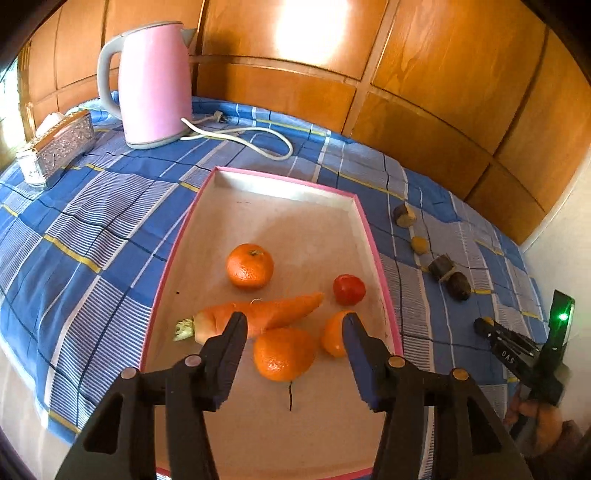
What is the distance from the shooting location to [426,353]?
0.193 metres

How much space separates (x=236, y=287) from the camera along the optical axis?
19.2cm

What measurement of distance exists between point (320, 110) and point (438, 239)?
1.174ft

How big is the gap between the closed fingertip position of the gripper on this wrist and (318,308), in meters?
0.073

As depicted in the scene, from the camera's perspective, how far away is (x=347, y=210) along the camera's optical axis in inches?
11.58

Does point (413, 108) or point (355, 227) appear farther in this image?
point (413, 108)

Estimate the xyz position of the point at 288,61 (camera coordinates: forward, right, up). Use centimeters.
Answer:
(34.2, -1.0, 40.7)

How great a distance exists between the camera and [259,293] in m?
0.195

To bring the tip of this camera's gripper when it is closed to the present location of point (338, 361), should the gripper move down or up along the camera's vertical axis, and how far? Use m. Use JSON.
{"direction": "down", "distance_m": 0.051}

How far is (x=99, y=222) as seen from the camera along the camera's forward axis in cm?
19.7

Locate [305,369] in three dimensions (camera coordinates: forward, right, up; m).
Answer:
(0.137, 0.008, -0.074)

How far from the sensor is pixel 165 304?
152mm

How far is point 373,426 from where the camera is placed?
0.138 metres

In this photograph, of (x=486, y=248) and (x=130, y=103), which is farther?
(x=486, y=248)

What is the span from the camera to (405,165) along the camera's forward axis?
47.0 centimetres

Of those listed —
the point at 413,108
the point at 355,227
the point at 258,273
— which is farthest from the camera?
the point at 413,108

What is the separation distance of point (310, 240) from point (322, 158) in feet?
0.698

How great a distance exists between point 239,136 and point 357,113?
26.0 centimetres

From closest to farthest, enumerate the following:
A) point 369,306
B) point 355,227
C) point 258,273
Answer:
1. point 258,273
2. point 369,306
3. point 355,227

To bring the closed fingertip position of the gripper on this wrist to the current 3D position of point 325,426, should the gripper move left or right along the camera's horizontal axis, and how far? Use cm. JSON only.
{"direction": "right", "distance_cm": 2.4}

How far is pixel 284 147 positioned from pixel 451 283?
0.354 meters

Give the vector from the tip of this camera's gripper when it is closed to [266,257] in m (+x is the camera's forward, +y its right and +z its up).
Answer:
(0.050, -0.021, 0.034)

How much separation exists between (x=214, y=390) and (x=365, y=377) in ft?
0.177

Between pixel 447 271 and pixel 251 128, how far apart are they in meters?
0.438

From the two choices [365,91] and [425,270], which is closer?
[425,270]

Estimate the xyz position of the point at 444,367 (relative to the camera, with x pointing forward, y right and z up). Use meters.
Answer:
(0.184, 0.162, -0.119)

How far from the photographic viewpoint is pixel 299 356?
0.444ft
